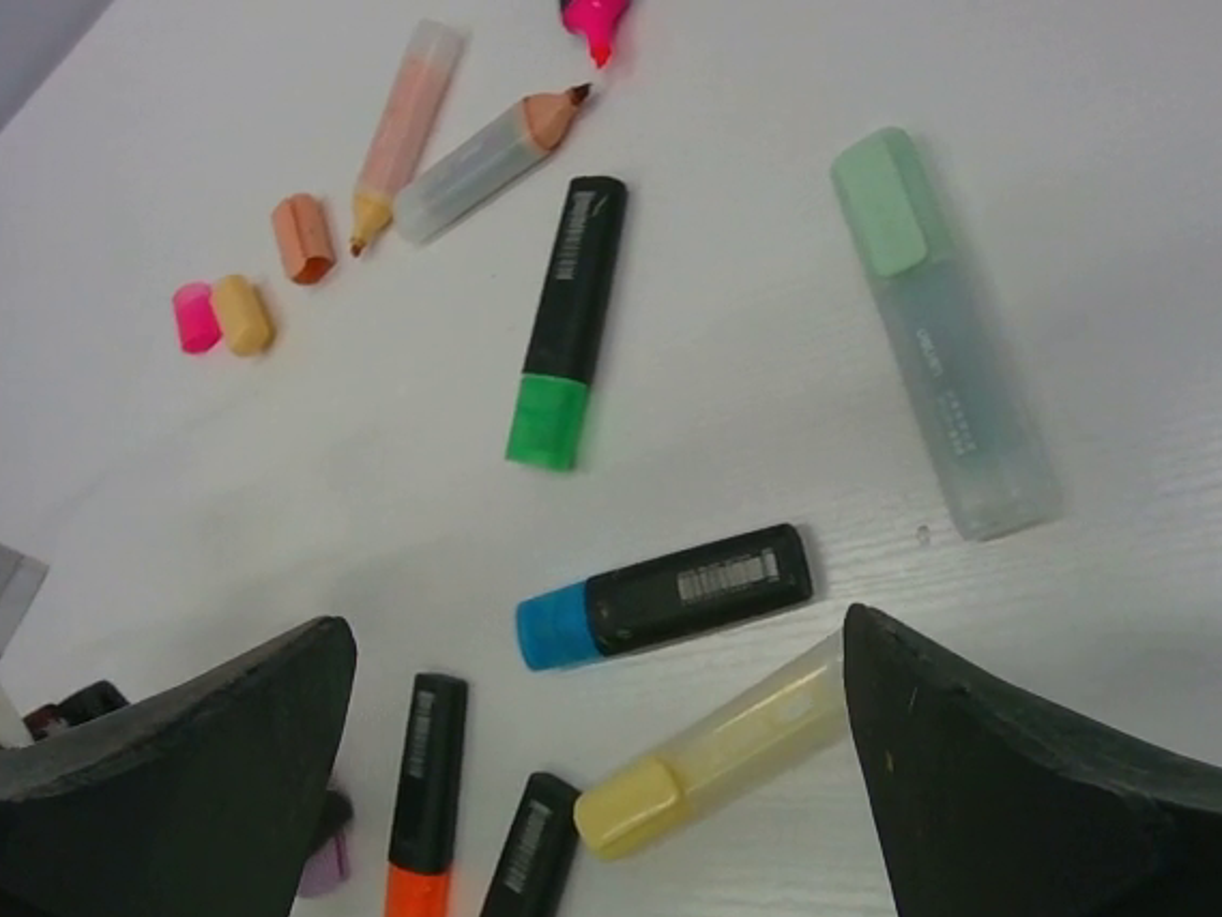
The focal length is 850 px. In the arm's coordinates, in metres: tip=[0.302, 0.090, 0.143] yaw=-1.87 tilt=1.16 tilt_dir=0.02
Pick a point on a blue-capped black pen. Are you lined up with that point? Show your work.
Blue-capped black pen: pixel (664, 593)
Going straight down, the gripper lands at: (854, 643)
Gap right in the image ≈ -0.054 m
Gap up in the image ≈ 0.017 m
Image right, in the arm's axes = (cos(yaw), sin(yaw)) = (cos(-1.87), sin(-1.87)) = (-0.295, -0.956)
Image up, in the arm's axes = (-sin(yaw), cos(yaw)) = (0.956, -0.295)
Move = gap right · image right + gap up · image up = -0.054 · (-0.295, -0.956) + 0.017 · (0.956, -0.295) = (0.032, 0.047) m
Target = tip + move = (0.302, 0.090) + (0.032, 0.047) = (0.334, 0.137) m
Distance to move = √(0.032² + 0.047²) = 0.057 m
Lined up (within 0.02 m)? 0.057 ≥ 0.02, so no
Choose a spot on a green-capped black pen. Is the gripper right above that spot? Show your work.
Green-capped black pen: pixel (561, 318)
Going straight down, the gripper lands at: (854, 643)
Gap right in the image ≈ -0.090 m
Gap up in the image ≈ 0.115 m
Image right, in the arm's axes = (cos(yaw), sin(yaw)) = (cos(-1.87), sin(-1.87)) = (-0.295, -0.956)
Image up, in the arm's axes = (-sin(yaw), cos(yaw)) = (0.956, -0.295)
Move = gap right · image right + gap up · image up = -0.090 · (-0.295, -0.956) + 0.115 · (0.956, -0.295) = (0.136, 0.052) m
Target = tip + move = (0.302, 0.090) + (0.136, 0.052) = (0.438, 0.142) m
Distance to move = √(0.136² + 0.052²) = 0.146 m
Lined up (within 0.02 m)? 0.146 ≥ 0.02, so no
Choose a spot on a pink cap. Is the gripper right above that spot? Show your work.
Pink cap: pixel (194, 316)
Going straight down, the gripper lands at: (854, 643)
Gap right in the image ≈ -0.340 m
Gap up in the image ≈ 0.183 m
Image right, in the arm's axes = (cos(yaw), sin(yaw)) = (cos(-1.87), sin(-1.87)) = (-0.295, -0.956)
Image up, in the arm's axes = (-sin(yaw), cos(yaw)) = (0.956, -0.295)
Move = gap right · image right + gap up · image up = -0.340 · (-0.295, -0.956) + 0.183 · (0.956, -0.295) = (0.275, 0.271) m
Target = tip + move = (0.302, 0.090) + (0.275, 0.271) = (0.577, 0.361) m
Distance to move = √(0.275² + 0.271²) = 0.386 m
Lined up (within 0.02 m)? 0.386 ≥ 0.02, so no
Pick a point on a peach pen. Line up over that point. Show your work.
Peach pen: pixel (406, 119)
Going straight down, the gripper lands at: (854, 643)
Gap right in the image ≈ -0.170 m
Gap up in the image ≈ 0.226 m
Image right, in the arm's axes = (cos(yaw), sin(yaw)) = (cos(-1.87), sin(-1.87)) = (-0.295, -0.956)
Image up, in the arm's axes = (-sin(yaw), cos(yaw)) = (0.956, -0.295)
Move = gap right · image right + gap up · image up = -0.170 · (-0.295, -0.956) + 0.226 · (0.956, -0.295) = (0.266, 0.096) m
Target = tip + move = (0.302, 0.090) + (0.266, 0.096) = (0.568, 0.186) m
Distance to move = √(0.266² + 0.096²) = 0.283 m
Lined up already (within 0.02 m)? 0.283 ≥ 0.02, so no
